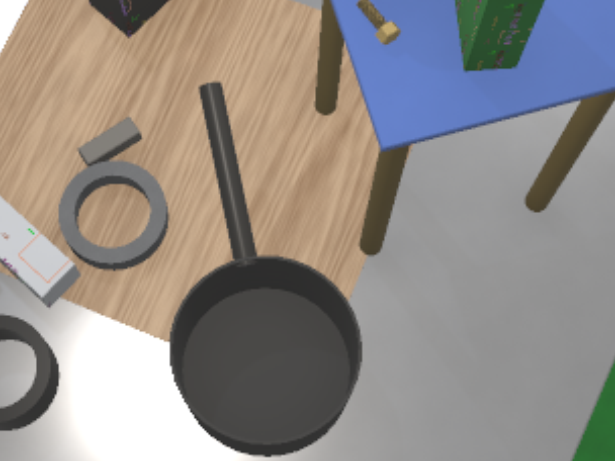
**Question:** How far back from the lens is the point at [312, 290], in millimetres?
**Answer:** I'd estimate 1134 millimetres.

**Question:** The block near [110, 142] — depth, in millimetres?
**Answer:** Around 1199 millimetres.

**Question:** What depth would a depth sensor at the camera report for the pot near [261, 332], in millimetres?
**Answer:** It's 1159 millimetres away.

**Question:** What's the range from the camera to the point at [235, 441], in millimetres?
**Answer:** Roughly 1051 millimetres.

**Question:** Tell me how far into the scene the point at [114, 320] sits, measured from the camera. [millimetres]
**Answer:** Looks like 1163 millimetres.

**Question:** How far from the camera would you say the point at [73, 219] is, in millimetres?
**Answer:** 1169 millimetres from the camera.

